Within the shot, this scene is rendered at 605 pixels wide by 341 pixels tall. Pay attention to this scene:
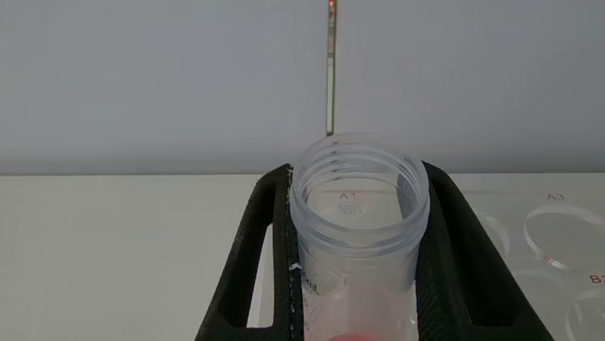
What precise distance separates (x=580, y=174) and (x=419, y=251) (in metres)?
0.234

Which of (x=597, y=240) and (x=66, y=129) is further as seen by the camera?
(x=66, y=129)

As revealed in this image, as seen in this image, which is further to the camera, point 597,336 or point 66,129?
point 66,129

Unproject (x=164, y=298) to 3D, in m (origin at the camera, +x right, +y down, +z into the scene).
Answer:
(-0.064, 0.059, 0.221)

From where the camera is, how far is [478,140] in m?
0.287

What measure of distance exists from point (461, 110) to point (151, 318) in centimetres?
19.8

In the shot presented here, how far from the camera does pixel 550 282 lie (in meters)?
0.216

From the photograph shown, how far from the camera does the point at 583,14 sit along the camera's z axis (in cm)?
24.2

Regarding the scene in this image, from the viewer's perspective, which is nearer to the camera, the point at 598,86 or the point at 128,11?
the point at 128,11

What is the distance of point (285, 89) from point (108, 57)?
0.094 metres

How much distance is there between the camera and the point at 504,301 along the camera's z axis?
0.279 ft

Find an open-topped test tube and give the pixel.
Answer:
[357,225]

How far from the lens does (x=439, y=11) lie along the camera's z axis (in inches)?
9.53

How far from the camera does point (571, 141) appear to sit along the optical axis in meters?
0.288

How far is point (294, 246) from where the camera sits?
0.101m

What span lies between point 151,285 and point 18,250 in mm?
78

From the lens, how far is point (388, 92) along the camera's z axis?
269mm

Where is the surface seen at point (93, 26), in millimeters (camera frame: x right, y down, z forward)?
(-105, -72, 248)
